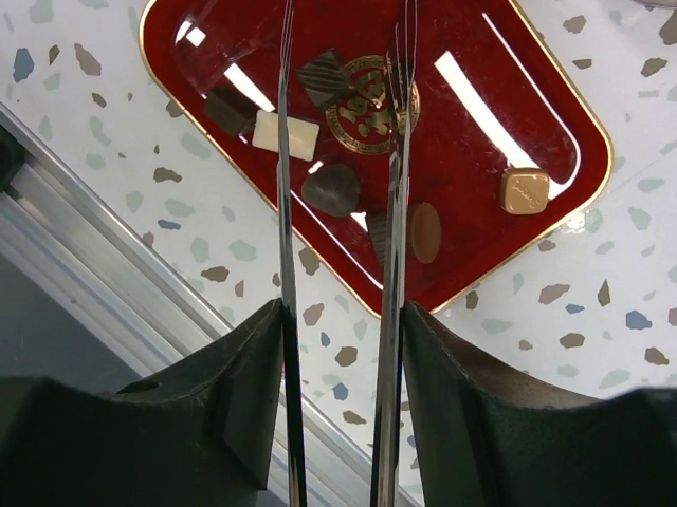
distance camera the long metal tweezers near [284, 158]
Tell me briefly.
From the viewpoint of this photo, the long metal tweezers near [284, 158] is 9.7 inches away.
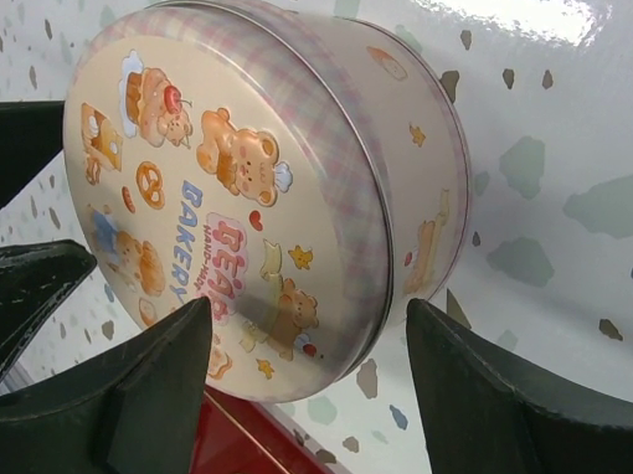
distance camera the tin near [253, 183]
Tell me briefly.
From the viewpoint of this photo, the tin near [253, 183] is 5.1 inches away.
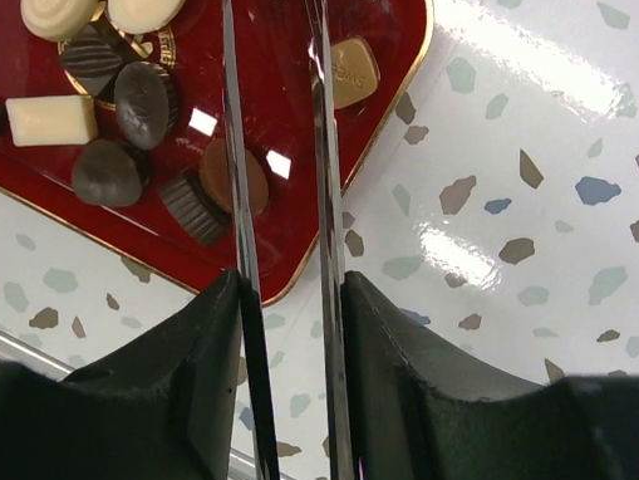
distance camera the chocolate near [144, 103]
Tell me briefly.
From the viewpoint of this photo, the chocolate near [144, 103] is 8.0 inches away.
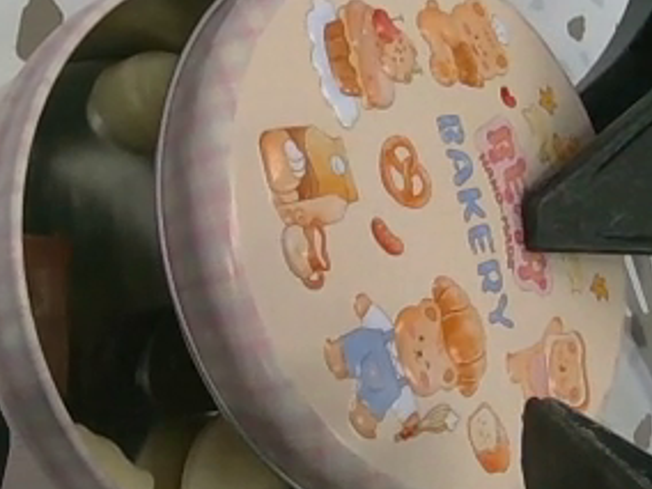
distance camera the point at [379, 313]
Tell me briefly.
From the viewpoint of this photo, the point at [379, 313] is 6.9 inches away.
